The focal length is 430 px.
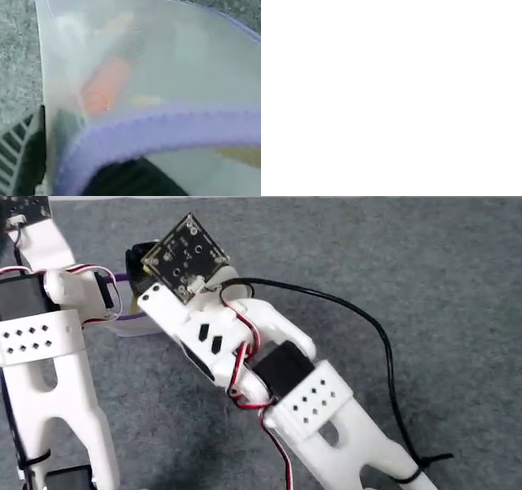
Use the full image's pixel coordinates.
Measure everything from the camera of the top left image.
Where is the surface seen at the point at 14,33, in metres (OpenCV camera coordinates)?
(-0.075, -0.042, 0.273)

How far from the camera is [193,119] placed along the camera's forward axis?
0.094m

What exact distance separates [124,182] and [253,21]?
0.764ft

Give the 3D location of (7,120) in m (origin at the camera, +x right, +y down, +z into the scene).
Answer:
(-0.079, 0.015, 0.277)

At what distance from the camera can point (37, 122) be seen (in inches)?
5.23

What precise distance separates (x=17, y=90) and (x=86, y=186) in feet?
0.619

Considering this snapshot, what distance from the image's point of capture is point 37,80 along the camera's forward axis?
0.915 ft

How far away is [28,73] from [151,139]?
0.198 m

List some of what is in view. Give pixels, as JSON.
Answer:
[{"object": "pouch", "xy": [179, 60]}]

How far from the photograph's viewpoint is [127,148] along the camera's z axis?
94 millimetres

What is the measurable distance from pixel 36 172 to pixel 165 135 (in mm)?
45

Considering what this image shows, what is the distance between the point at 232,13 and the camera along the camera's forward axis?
303mm

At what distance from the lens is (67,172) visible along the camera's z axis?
0.099m

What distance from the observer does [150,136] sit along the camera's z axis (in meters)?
0.094

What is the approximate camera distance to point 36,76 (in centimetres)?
27.9
